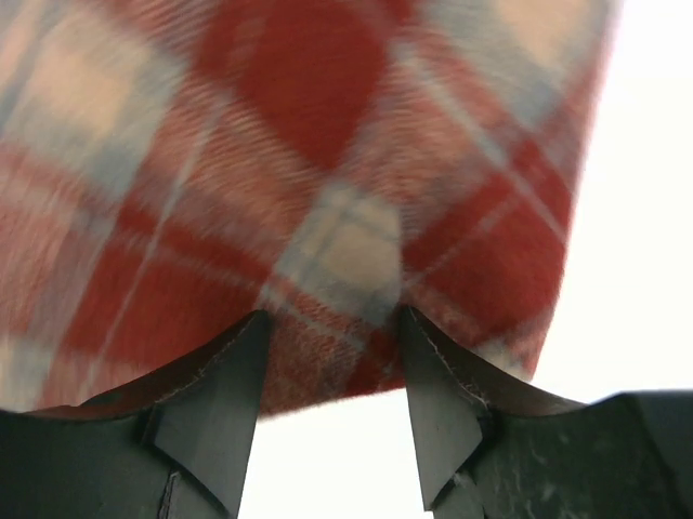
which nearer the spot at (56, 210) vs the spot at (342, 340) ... the spot at (56, 210)
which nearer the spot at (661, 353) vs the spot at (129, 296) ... the spot at (129, 296)
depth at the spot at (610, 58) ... 128 mm
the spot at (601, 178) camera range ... 144 mm
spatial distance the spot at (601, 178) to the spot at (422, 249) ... 67 mm
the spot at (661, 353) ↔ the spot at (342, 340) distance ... 137 mm
